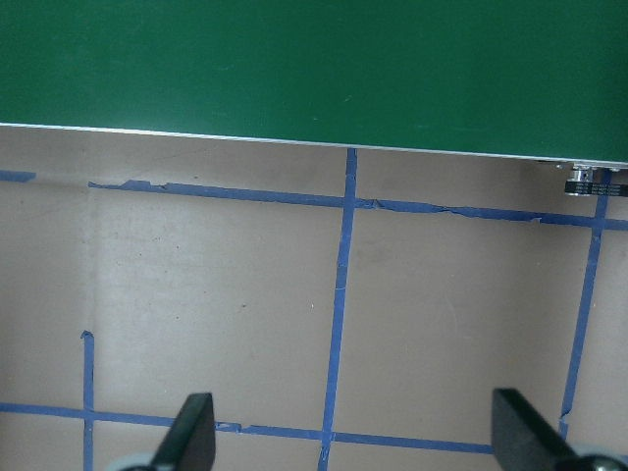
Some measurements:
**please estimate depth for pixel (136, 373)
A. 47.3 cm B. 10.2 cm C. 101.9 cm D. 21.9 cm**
A

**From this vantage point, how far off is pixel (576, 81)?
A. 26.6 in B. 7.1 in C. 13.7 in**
C

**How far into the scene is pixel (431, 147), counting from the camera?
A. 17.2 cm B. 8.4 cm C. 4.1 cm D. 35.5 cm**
D

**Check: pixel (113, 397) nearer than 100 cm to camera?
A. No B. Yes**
B

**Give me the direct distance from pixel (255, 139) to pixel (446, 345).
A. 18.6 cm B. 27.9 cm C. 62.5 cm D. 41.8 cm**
B

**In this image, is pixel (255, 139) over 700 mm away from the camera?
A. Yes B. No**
B

